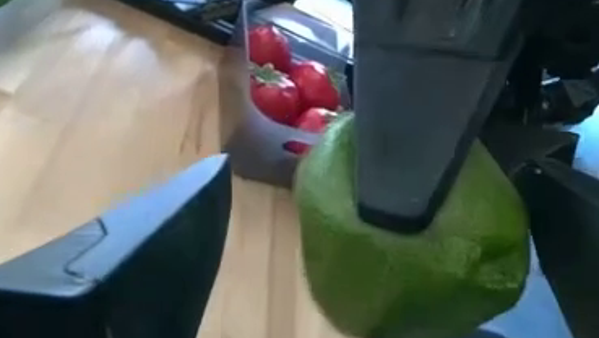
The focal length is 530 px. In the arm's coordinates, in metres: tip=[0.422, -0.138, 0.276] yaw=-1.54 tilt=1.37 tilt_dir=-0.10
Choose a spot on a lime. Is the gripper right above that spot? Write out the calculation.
Lime: at (414, 233)
Going straight down, the gripper lands at: (377, 183)
Gap right in the picture ≈ -0.002 m
Gap up in the picture ≈ -0.022 m
Picture right, in the arm's axes = (cos(yaw), sin(yaw)) = (cos(-1.54), sin(-1.54)) = (0.031, -1.000)
Picture up, in the arm's axes = (-sin(yaw), cos(yaw)) = (1.000, 0.031)
Move = gap right × picture right + gap up × picture up = -0.002 × (0.031, -1.000) + (-0.022) × (1.000, 0.031) = (-0.022, 0.001) m
Goal = tip + move = (0.422, -0.138) + (-0.022, 0.001) = (0.400, -0.137) m
Distance to move = √((-0.022)² + 0.001²) = 0.022 m
Lined up (within 0.02 m)? 0.022 ≥ 0.02, so no
